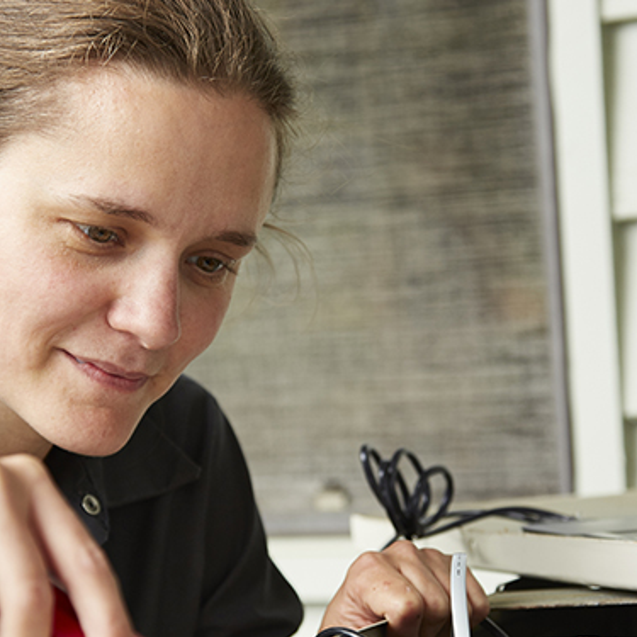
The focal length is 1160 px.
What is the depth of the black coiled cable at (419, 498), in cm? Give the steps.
Edges: (385, 544), (572, 517)
Real size ≈ 15.6 cm
Apparent size = sqrt((572 - 385)^2 + (544 - 517)^2) = 189 px
Depth = focal length * real size / apparent size = 1160 * 15.6 / 189 = 95.7 cm
